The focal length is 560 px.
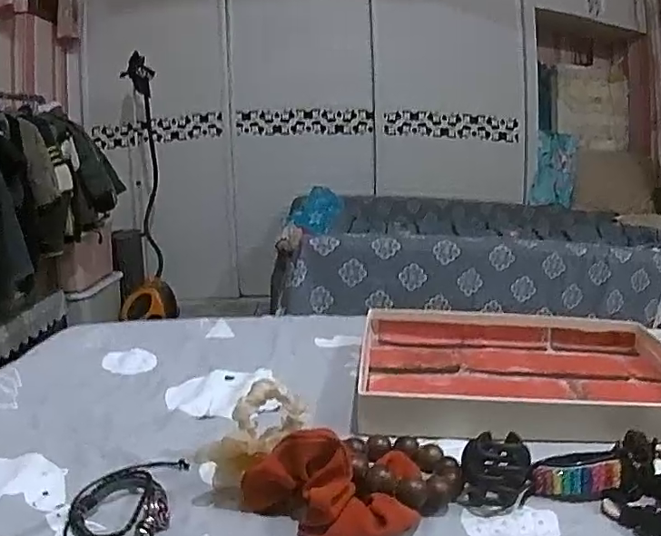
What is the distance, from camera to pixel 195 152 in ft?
11.666

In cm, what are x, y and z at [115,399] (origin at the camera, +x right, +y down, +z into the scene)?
(-19.2, 11.3, 46.3)

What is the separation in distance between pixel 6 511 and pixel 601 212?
3.783m

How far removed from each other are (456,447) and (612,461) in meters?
0.120

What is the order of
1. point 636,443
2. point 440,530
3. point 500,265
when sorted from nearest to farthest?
point 440,530, point 636,443, point 500,265

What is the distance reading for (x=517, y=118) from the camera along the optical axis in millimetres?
3526

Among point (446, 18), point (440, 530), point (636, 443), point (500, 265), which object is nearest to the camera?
point (440, 530)

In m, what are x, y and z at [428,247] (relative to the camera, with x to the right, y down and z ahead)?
(0.289, -0.068, 1.655)

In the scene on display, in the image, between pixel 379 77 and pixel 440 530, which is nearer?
pixel 440 530

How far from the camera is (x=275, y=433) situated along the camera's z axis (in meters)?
0.312

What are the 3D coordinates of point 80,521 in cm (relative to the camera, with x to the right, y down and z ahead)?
(-14.7, 14.4, 27.9)

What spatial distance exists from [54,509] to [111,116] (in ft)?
11.956

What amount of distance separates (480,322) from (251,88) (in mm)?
3202

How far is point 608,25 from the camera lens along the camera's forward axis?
338.3 centimetres

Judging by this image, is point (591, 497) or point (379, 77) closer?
point (591, 497)

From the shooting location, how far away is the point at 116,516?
0.296 meters

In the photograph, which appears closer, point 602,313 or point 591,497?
point 591,497

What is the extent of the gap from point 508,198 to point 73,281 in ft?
8.964

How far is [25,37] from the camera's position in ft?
9.088

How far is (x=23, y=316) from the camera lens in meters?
2.099

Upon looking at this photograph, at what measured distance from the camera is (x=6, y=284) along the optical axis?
1.722 meters

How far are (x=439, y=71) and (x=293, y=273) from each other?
2.416m

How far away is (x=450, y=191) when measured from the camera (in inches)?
142.66
